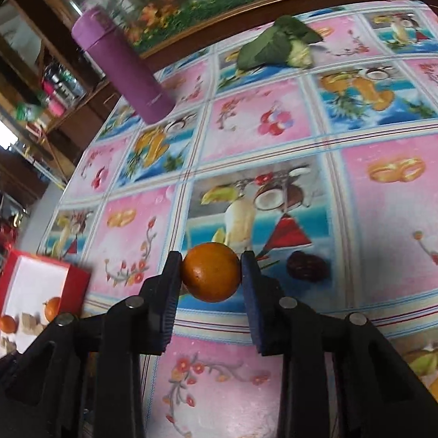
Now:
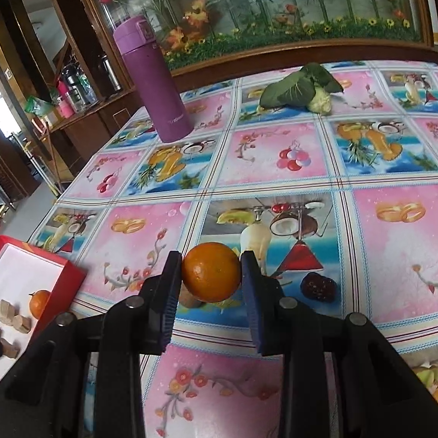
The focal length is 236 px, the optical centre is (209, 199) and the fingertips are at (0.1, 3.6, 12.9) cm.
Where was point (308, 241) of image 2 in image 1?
[295, 213]
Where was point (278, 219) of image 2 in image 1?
[261, 192]
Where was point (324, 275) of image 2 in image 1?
[313, 251]
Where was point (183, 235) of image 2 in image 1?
[171, 222]
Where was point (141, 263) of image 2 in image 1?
[136, 255]
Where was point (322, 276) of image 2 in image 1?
[311, 252]
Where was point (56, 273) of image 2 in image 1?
[63, 278]
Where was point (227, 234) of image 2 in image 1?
[211, 215]
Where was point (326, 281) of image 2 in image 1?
[316, 257]
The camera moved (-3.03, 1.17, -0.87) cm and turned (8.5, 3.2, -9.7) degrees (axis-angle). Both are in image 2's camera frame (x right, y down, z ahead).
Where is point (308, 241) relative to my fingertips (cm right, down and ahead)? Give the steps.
In image 1: (295, 213)
Lens distortion: too large to triangulate
Depth: about 17.8 cm
Right of the camera: about 8.1 cm
Down from the camera: about 3.4 cm
From the fingertips = (right, down, depth) - fingertips = (8.1, 3.4, 17.8) - (0.1, 3.6, 12.9) = (8.0, -0.2, 4.9) cm
Between the fingers? no
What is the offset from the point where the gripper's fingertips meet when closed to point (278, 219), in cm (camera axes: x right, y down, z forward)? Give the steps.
In image 1: (261, 192)
Lens distortion: small
With the camera's turn undone = (261, 192) rotated by (-8.5, -3.2, 9.7) degrees = (245, 235)
Disparity in x = 245 - 278 = -33 px
Pixels from centre = 245 - 209 = 36 px
Depth = (focal length * move right - pixels from centre * move ahead) / disparity = (236 * (-3.03) - 36 * (-0.87)) / (-33) = (-715.08 - (-31.32)) / (-33) = -683.76 / (-33) = 20.7 cm
Right of the camera: about 6.2 cm
Down from the camera: about 1.8 cm
From the fingertips = (right, down, depth) - fingertips = (6.2, 1.8, 20.7) - (0.1, 3.6, 12.9) = (6.1, -1.8, 7.8) cm
Between the fingers? no
